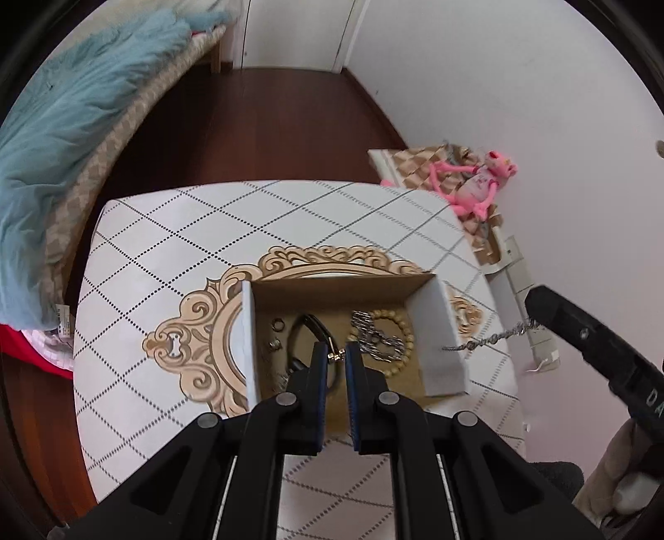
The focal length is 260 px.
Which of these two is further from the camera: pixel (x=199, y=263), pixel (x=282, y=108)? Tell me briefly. Probably pixel (x=282, y=108).
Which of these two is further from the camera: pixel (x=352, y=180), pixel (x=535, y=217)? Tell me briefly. Probably pixel (x=352, y=180).
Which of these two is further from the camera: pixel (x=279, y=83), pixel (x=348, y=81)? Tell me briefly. Probably pixel (x=348, y=81).
